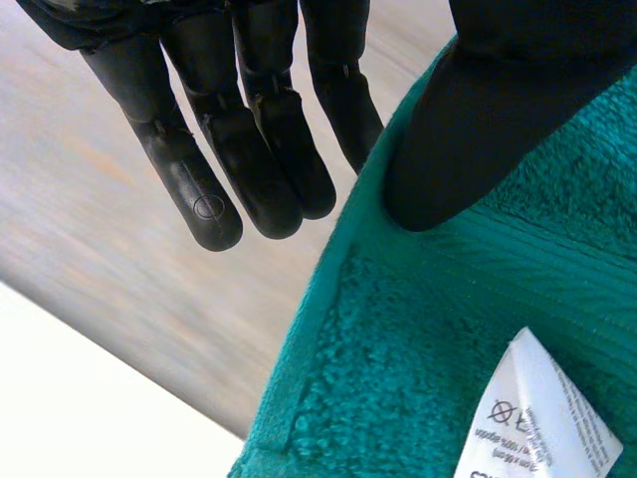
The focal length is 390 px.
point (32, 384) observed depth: 52.8 cm
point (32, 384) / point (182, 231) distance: 29.0 cm
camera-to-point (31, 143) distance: 53.9 cm
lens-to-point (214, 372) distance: 56.2 cm
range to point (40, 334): 52.8 cm
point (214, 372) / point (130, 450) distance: 13.7 cm
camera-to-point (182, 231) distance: 54.6 cm
